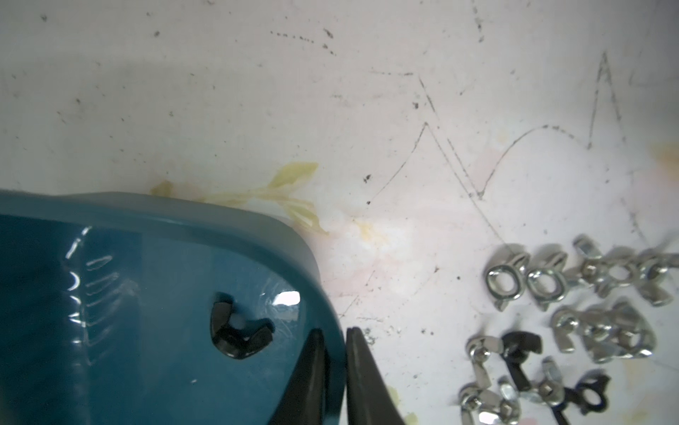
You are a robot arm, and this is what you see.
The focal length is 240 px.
1. Which side would I find the storage box seen at (147,294) on relative to my fingers, left or right?
Left.
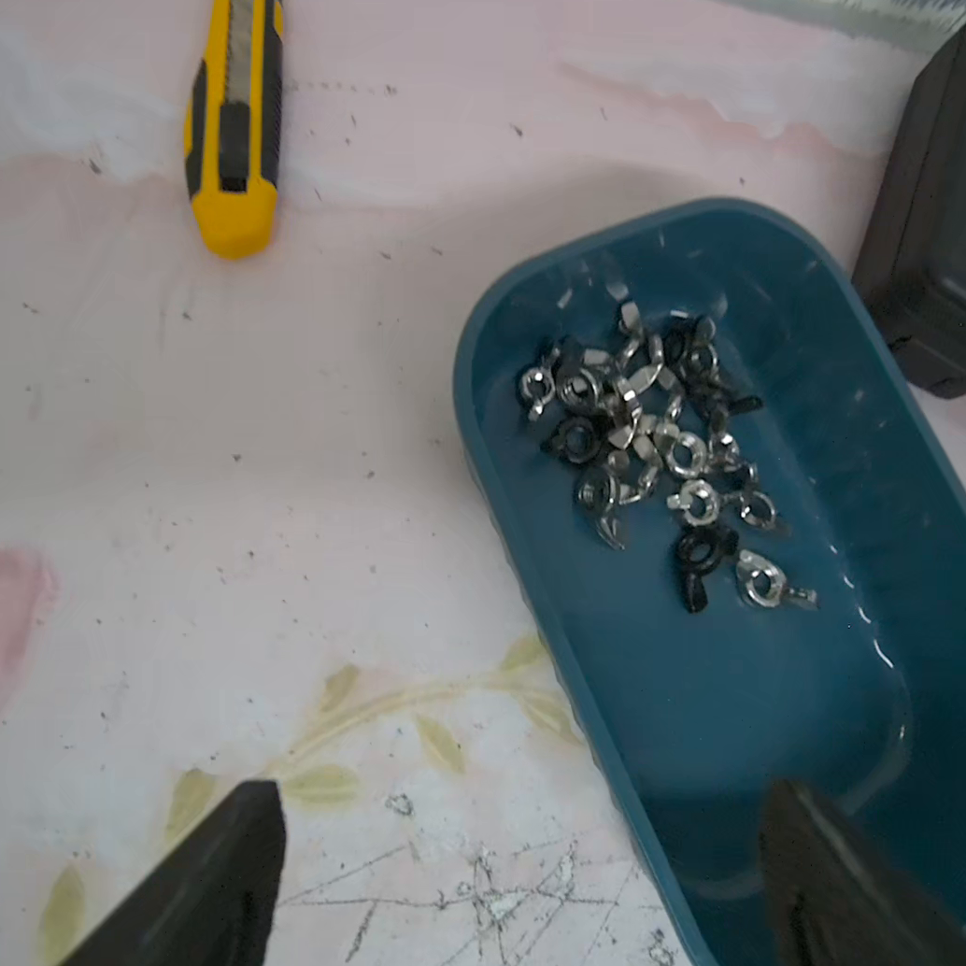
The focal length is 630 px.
2. Which side would I find the yellow utility knife seen at (233,106) on relative to my fingers, left or right?
Left.
